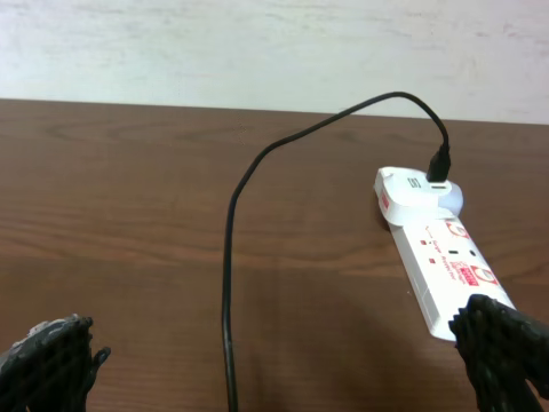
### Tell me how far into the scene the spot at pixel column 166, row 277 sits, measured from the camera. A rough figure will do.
31 centimeters

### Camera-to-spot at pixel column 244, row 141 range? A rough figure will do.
51 centimeters

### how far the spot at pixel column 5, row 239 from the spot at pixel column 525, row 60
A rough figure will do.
69 centimeters

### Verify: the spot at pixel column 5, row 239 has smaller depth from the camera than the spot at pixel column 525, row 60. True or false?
True

